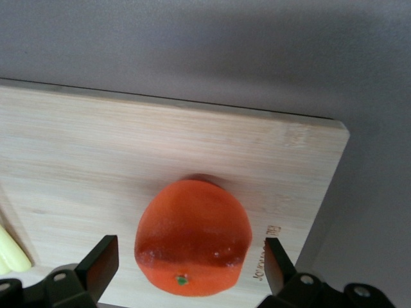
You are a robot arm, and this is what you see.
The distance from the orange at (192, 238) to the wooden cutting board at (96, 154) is 9 cm.
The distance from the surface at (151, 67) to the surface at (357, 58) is 12 cm.
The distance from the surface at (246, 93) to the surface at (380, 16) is 8 cm.
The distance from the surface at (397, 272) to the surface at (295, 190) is 14 cm.
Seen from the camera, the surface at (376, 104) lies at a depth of 15 cm.
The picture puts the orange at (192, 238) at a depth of 13 cm.
